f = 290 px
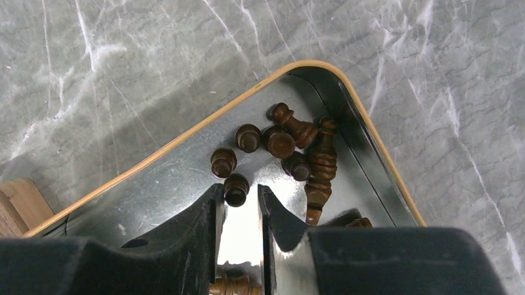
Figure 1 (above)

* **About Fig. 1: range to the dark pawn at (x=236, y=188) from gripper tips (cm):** 0.8
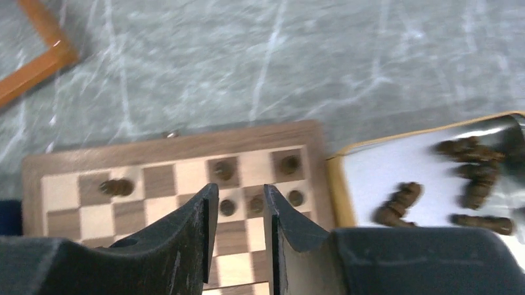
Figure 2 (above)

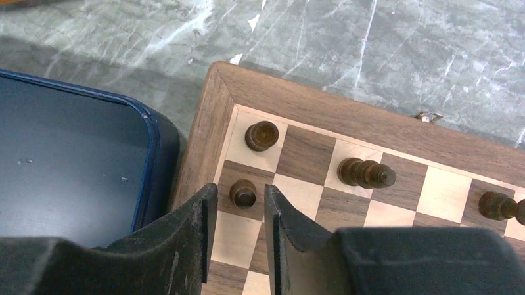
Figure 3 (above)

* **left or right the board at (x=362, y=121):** right
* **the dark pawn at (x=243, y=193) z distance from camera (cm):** 16.1
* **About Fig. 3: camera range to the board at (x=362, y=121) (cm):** 17.3
